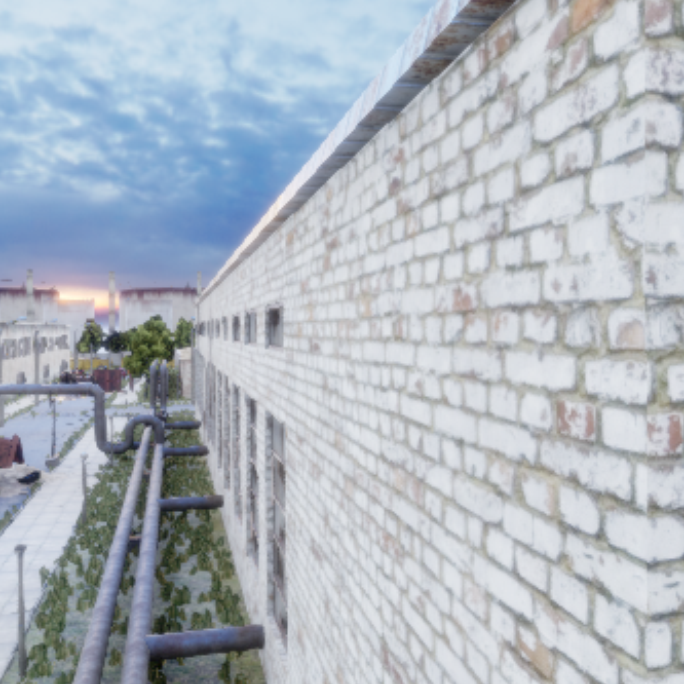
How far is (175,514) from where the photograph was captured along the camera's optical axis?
103 ft

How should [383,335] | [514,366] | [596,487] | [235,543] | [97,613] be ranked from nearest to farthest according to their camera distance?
[596,487], [514,366], [383,335], [97,613], [235,543]

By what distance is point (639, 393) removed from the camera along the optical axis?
325 centimetres

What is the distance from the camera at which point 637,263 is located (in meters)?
3.25

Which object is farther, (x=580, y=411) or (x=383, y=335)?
(x=383, y=335)

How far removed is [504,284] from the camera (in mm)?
4518

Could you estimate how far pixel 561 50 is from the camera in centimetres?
383

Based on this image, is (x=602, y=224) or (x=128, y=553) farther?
(x=128, y=553)

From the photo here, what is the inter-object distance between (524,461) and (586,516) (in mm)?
668

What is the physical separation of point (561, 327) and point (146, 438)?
45.0m

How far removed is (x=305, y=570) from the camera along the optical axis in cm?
1147

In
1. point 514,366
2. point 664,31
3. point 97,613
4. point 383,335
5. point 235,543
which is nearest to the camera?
point 664,31

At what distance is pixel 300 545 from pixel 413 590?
5842mm

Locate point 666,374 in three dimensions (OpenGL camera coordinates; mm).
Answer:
(1556, -158, -3236)

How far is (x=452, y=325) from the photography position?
5336mm

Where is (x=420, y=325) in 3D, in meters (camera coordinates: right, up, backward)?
(0.70, 0.15, -6.03)

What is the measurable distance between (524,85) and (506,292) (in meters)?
1.33

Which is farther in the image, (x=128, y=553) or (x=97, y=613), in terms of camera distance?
(x=128, y=553)

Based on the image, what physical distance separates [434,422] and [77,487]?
117 feet

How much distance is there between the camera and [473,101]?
4.92m

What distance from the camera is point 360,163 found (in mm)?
7809

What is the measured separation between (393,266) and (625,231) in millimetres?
3514

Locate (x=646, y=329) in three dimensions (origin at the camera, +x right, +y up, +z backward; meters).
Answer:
(1.44, 0.06, -3.20)
